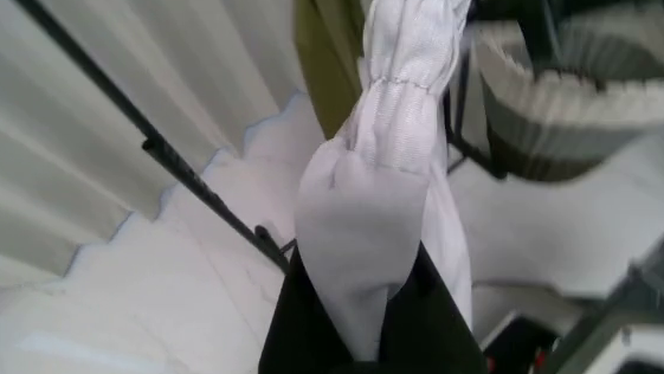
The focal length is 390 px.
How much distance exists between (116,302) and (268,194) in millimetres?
650

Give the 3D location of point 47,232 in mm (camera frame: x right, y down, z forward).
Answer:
(-1009, 162, 1308)

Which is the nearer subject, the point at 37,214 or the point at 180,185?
the point at 37,214

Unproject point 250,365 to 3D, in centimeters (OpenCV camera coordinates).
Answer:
(-24.3, 53.0, 112.8)

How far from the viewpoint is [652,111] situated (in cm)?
85.6

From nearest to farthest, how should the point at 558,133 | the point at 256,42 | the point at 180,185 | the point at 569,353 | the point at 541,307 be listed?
the point at 569,353, the point at 541,307, the point at 558,133, the point at 256,42, the point at 180,185

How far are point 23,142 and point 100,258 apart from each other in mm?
529

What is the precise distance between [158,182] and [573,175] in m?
1.42

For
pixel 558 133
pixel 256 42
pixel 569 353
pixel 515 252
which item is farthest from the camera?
pixel 256 42

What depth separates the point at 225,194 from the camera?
1445mm

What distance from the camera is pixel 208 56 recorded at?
4.118 feet

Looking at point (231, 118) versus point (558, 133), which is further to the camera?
point (231, 118)

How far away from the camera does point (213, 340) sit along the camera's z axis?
118.5cm

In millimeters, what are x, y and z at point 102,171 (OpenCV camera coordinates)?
(-767, -54, 1244)

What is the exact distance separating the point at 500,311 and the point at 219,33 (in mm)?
1119

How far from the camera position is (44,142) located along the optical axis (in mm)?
1070

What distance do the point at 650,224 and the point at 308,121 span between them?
1131 millimetres

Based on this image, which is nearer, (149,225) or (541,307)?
(541,307)

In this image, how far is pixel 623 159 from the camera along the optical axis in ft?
3.95

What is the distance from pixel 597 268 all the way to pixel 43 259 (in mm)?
1768

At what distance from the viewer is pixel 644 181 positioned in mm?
1162

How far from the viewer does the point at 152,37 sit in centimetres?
107.3

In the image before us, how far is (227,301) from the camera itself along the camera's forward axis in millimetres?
1238
